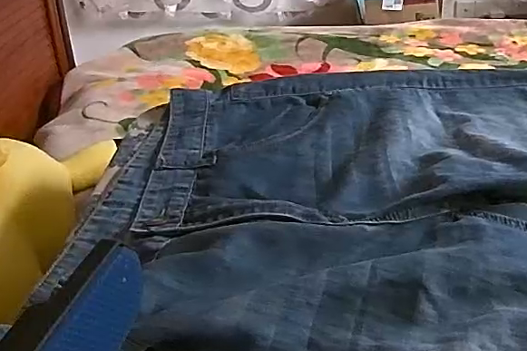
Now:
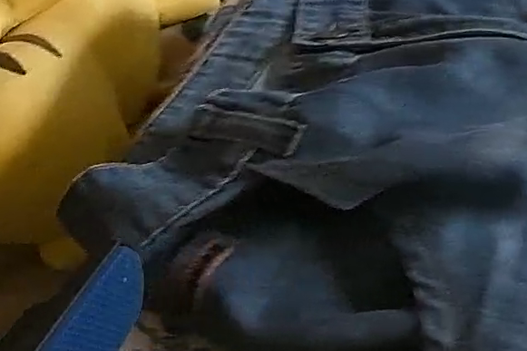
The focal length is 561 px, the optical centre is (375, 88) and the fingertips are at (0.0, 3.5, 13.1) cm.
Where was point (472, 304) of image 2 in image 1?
out of view
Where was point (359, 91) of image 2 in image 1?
[152, 274]
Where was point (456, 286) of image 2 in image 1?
out of view
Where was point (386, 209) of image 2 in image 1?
out of view
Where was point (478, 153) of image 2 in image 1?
[215, 319]
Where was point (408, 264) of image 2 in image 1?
out of view
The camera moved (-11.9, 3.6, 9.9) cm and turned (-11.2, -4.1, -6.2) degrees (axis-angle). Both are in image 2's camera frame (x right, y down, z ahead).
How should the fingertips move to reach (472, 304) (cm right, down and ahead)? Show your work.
Same point in image 1: out of view, so can't triangulate
Estimated depth ≈ 17.8 cm
Right of the camera ≈ 3.3 cm
Down from the camera ≈ 7.3 cm
From the fingertips = (right, down, depth) − fingertips = (3.3, 7.3, 17.8) − (0.0, 3.5, 13.1) = (3.3, 3.8, 4.7) cm
Between the fingers? no
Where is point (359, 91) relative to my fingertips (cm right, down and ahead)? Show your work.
Same point in image 1: (152, 274)
Lens distortion: too large to triangulate
Estimated depth ≈ 24.7 cm
Right of the camera = (x − centre x) × depth / focal length = (359 − 375) × 24.7 / 561 = -0.7 cm
Down from the camera = (y − centre y) × depth / focal length = (91 − 88) × 24.7 / 561 = 0.1 cm
From the fingertips = (right, down, depth) − fingertips = (-0.7, 0.1, 24.7) − (0.0, 3.5, 13.1) = (-0.7, -3.4, 11.6) cm
Between the fingers? no
